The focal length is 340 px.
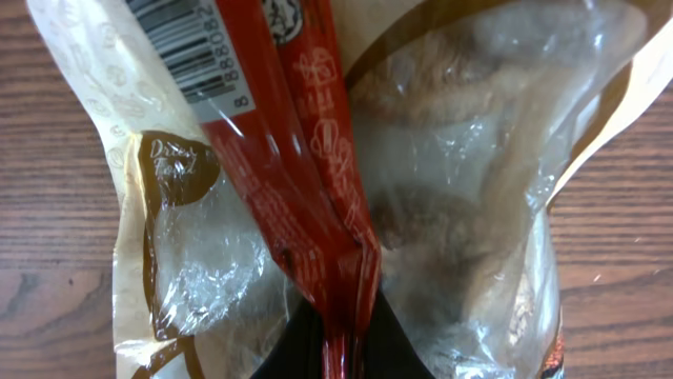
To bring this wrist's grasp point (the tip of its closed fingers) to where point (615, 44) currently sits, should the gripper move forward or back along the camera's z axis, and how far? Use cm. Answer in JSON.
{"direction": "back", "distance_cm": 2.3}

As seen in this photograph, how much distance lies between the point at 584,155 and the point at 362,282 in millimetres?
66

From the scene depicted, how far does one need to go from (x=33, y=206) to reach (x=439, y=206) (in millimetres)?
127

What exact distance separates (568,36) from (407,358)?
0.239ft

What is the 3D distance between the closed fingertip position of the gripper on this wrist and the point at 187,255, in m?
0.045

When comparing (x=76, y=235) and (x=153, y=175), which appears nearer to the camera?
(x=153, y=175)

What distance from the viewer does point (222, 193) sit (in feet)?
0.306

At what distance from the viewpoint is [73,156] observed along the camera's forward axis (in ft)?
0.329

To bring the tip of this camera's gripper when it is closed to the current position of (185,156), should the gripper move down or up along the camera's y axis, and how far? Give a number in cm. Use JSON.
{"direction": "up", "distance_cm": 4.3}

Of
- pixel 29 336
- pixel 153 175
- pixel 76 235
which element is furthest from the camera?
pixel 29 336

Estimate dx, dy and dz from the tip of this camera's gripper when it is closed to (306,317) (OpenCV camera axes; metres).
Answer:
(-0.006, -0.005, -0.019)

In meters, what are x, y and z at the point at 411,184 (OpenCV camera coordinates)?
(0.019, -0.001, 0.088)

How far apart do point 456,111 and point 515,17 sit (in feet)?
0.074

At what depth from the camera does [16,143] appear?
0.100m

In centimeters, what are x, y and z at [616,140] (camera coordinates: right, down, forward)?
(7.1, -1.3, 8.6)

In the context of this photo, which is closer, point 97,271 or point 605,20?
point 605,20

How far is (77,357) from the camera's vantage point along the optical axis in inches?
5.57

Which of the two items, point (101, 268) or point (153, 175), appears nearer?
point (153, 175)

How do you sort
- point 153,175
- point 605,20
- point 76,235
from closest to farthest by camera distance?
point 605,20, point 153,175, point 76,235

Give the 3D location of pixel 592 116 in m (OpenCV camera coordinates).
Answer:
(0.061, -0.018, 0.081)

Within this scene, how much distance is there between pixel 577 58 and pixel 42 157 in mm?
144

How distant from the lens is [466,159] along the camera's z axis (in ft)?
0.277

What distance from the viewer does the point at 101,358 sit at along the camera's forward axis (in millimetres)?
141

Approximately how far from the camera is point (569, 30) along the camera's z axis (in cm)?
7.1

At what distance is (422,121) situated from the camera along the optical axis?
3.25 inches

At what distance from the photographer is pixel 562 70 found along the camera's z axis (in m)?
0.075

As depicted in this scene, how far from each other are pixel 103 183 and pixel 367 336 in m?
0.091
